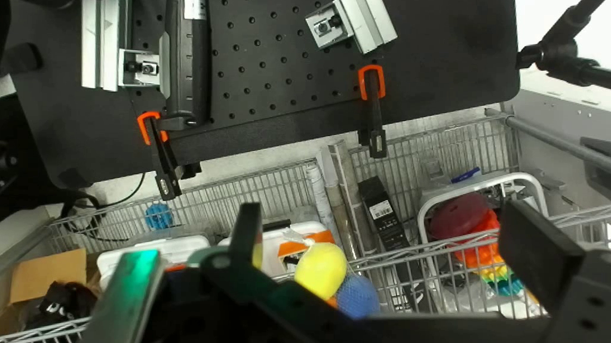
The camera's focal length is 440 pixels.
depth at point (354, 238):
1.210 m
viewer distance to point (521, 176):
1.050 m
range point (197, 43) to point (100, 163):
0.210 m
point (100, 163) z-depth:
0.567 m
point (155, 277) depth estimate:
0.104 m
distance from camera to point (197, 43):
0.493 m
